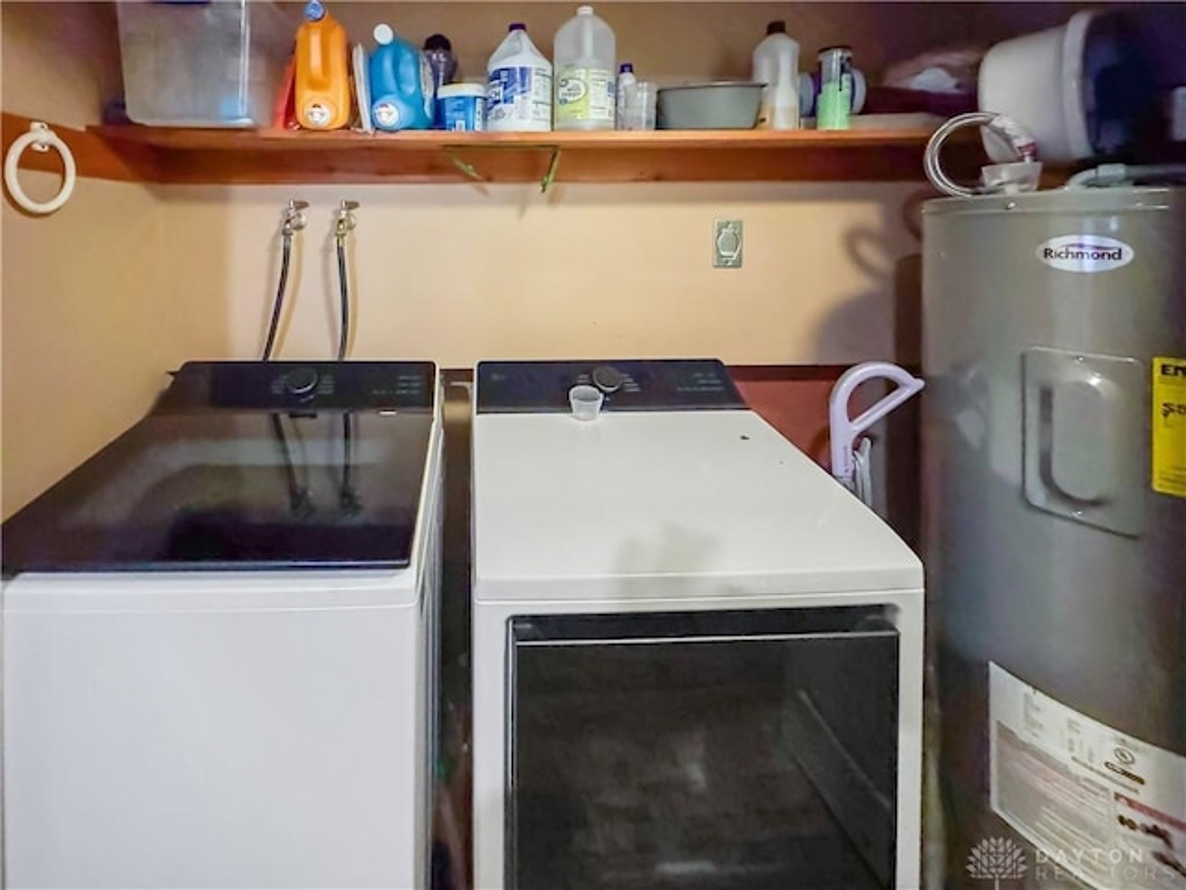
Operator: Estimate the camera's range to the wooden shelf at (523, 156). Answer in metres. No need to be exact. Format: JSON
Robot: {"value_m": 3.83}
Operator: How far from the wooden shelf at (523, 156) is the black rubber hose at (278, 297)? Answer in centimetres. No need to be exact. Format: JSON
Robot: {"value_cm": 68}
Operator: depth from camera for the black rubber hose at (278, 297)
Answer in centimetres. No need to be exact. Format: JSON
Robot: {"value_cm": 381}
